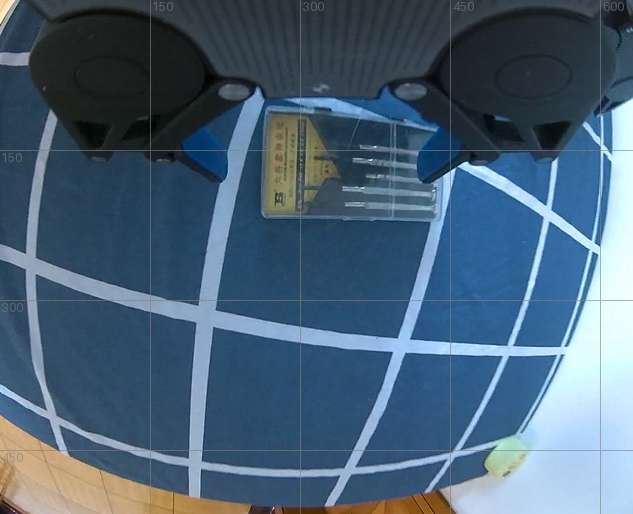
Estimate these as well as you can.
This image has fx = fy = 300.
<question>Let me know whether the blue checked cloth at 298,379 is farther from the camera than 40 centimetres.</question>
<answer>No.</answer>
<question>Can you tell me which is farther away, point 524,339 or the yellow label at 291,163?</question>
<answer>Point 524,339.</answer>
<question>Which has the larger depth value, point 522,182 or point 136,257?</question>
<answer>Point 522,182.</answer>
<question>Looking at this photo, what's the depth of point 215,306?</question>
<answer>18.6 centimetres.</answer>
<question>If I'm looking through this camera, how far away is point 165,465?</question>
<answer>20.1 centimetres.</answer>
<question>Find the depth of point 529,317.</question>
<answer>26.7 centimetres.</answer>
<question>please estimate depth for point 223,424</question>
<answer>20.5 centimetres.</answer>
